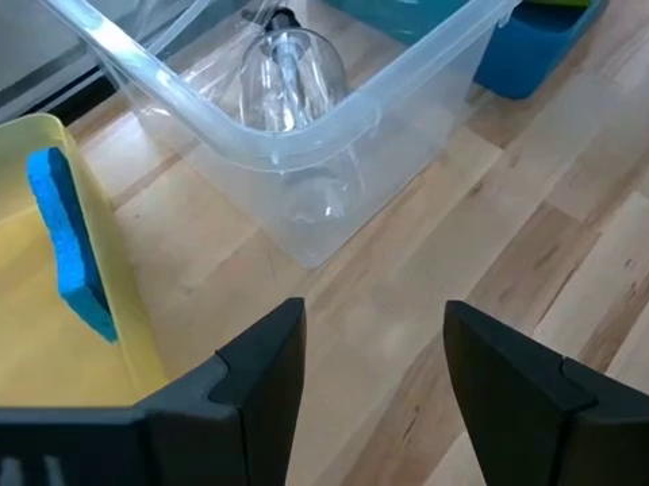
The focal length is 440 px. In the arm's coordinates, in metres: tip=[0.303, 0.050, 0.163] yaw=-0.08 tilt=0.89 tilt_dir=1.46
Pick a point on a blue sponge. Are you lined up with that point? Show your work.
Blue sponge: at (49, 174)
Where the gripper would land if lowered vertically: (351, 426)
Gap right in the picture ≈ -0.169 m
Gap up in the picture ≈ 0.117 m
Picture right, in the arm's axes = (cos(yaw), sin(yaw)) = (cos(-0.08), sin(-0.08)) = (0.997, -0.080)
Picture up, in the arm's axes = (-sin(yaw), cos(yaw)) = (0.080, 0.997)
Move = gap right × picture right + gap up × picture up = -0.169 × (0.997, -0.080) + 0.117 × (0.080, 0.997) = (-0.159, 0.130) m
Target = tip + move = (0.303, 0.050) + (-0.159, 0.130) = (0.144, 0.180) m
Distance to move = √((-0.159)² + 0.130²) = 0.205 m
Lined up (within 0.02 m)? 0.205 ≥ 0.02, so no
